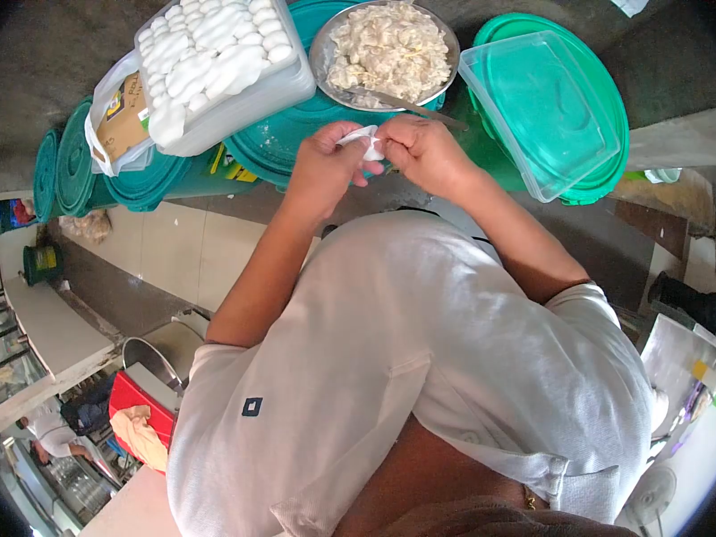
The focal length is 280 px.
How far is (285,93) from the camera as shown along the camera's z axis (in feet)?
1.203

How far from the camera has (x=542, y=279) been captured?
27.9 cm

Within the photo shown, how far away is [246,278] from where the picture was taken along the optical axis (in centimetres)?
31.1

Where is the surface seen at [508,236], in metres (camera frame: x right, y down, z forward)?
(0.173, -0.035, 0.281)

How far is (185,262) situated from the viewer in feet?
4.989

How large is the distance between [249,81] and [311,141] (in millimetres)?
182

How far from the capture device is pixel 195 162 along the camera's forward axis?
50.5cm

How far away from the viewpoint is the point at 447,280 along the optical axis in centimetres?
23.3

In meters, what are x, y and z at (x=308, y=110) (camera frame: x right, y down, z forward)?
(-0.090, -0.289, 0.440)

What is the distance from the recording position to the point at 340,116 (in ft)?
1.475

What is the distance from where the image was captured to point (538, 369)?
153mm

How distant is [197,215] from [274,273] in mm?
1461

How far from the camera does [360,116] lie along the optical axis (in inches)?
17.62

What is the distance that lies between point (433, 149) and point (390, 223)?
10.3 cm

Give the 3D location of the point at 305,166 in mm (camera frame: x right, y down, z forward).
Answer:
(-55, -108, 275)
